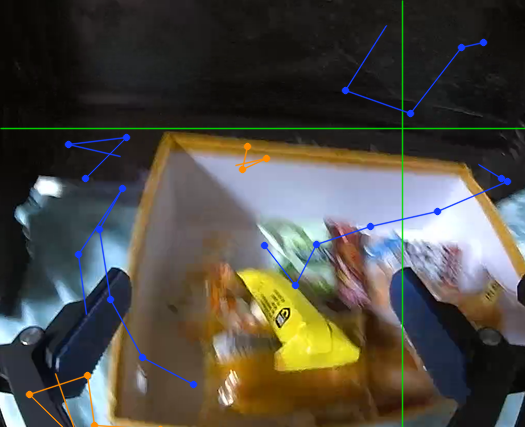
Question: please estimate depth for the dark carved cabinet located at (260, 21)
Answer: 10 inches.

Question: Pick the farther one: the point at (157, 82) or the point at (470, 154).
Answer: The point at (470, 154).

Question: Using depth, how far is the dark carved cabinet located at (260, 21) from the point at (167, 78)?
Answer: 4 inches.

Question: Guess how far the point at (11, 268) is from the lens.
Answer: 9 inches.

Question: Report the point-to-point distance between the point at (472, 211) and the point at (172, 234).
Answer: 13 inches.

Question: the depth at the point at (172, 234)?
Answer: 13 inches.

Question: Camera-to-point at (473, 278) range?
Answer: 11 inches.

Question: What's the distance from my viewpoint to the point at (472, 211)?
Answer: 11 inches.

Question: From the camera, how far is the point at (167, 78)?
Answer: 11 inches.

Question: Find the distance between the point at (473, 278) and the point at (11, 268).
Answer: 19 inches.

